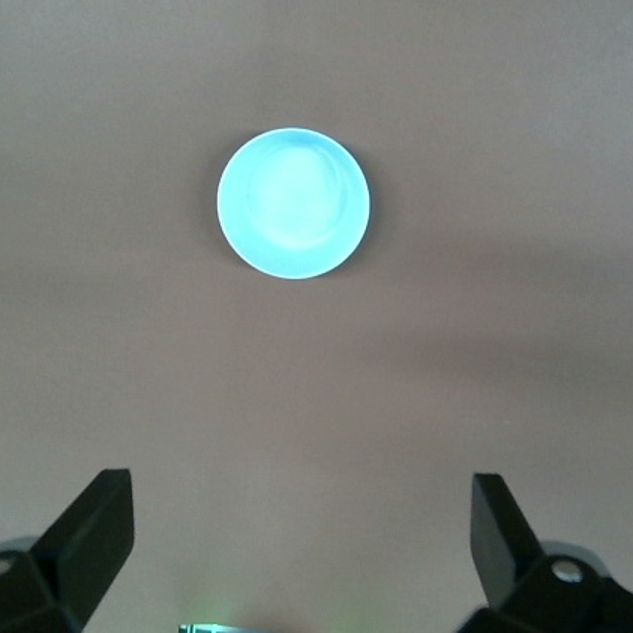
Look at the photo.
<question>the blue bowl seen at x=293, y=191, width
Tell me briefly.</question>
<answer>About 0.121 metres across.</answer>
